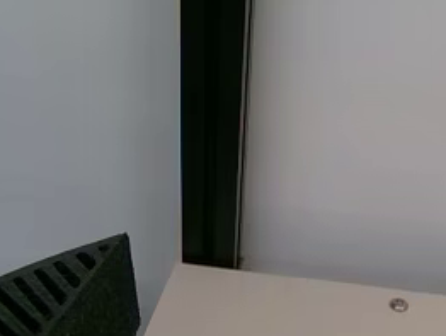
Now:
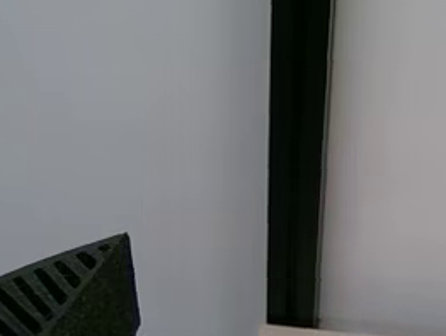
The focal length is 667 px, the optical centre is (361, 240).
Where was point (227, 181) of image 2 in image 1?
[138, 103]
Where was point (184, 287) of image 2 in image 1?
[93, 219]
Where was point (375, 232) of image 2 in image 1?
[304, 166]
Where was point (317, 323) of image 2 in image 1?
[238, 263]
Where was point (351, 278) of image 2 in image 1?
[277, 215]
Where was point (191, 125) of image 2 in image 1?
[96, 36]
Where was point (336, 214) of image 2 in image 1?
[261, 144]
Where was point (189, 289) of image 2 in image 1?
[99, 221]
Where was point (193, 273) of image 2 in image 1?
[102, 204]
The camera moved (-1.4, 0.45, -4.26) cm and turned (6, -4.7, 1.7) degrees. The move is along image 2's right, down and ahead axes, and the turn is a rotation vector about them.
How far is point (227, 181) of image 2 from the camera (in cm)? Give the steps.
Same point in image 1: (138, 103)
Lens distortion: small
With the camera's turn undone = (138, 103) rotated by (-6, 4.7, -1.7) degrees = (197, 182)
Disparity in x = 197 - 227 = -30 px
Pixels from centre = 197 - 361 = -164 px
Depth = (focal length * move right - pixels from centre * move ahead) / disparity = (667 * (-1.4) - (-164) * (-4.26)) / (-30) = (-933.8 - 698.64) / (-30) = -1632.44 / (-30) = 54.4 cm
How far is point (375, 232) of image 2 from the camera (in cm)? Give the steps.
Same point in image 1: (304, 166)
Lens distortion: small
With the camera's turn undone = (304, 166) rotated by (-6, 4.7, -1.7) degrees = (358, 237)
Disparity in x = 358 - 375 = -17 px
Pixels from centre = 358 - 361 = -3 px
Depth = (focal length * move right - pixels from centre * move ahead) / disparity = (667 * (-1.4) - (-3) * (-4.26)) / (-17) = (-933.8 - 12.78) / (-17) = -946.58 / (-17) = 55.7 cm
